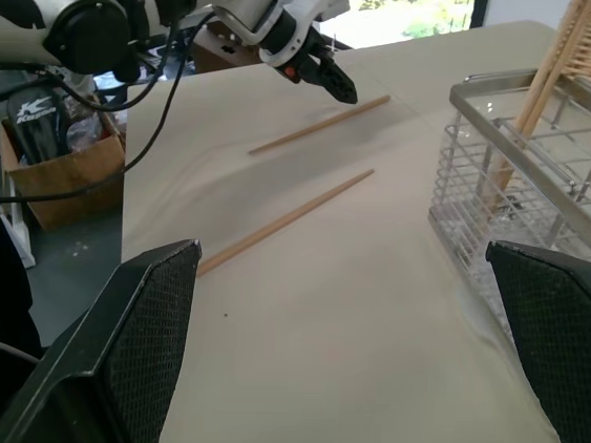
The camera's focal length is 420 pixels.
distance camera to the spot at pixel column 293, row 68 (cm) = 48
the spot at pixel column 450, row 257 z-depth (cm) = 37
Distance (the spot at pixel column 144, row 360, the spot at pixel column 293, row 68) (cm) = 46
